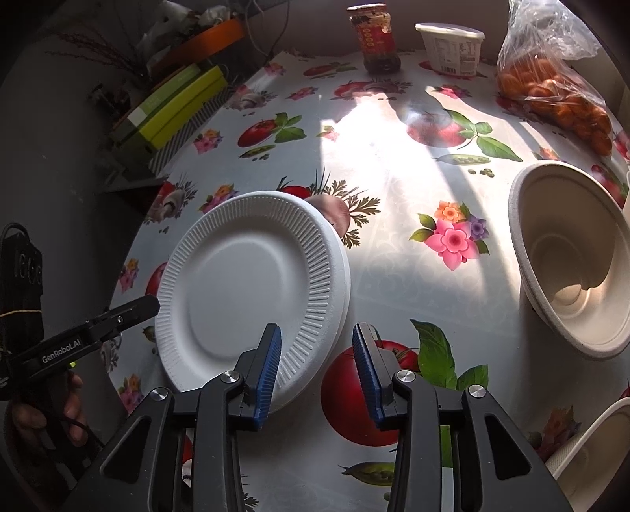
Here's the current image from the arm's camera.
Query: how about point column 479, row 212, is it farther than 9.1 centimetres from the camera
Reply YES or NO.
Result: YES
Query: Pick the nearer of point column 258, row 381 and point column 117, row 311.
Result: point column 258, row 381
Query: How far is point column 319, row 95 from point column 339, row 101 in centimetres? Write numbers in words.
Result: six centimetres
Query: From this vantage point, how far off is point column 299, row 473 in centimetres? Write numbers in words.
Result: twelve centimetres
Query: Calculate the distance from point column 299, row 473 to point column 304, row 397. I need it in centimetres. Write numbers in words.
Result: six centimetres
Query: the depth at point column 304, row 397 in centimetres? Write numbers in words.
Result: fourteen centimetres
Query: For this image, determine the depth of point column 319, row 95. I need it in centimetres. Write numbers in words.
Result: thirty-two centimetres
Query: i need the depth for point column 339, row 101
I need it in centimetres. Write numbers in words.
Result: twenty-nine centimetres
